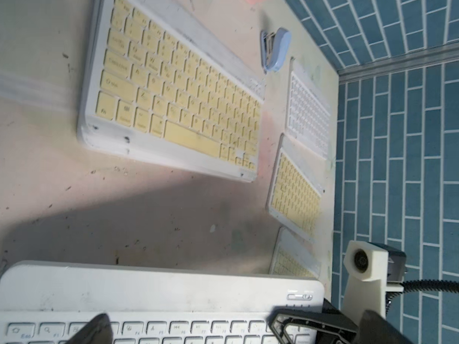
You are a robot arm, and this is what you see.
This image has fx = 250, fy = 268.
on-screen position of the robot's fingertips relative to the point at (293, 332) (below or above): Above.
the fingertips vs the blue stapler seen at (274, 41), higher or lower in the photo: Lower.
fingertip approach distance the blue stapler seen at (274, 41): 39 cm.
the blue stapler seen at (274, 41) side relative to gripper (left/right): Right.
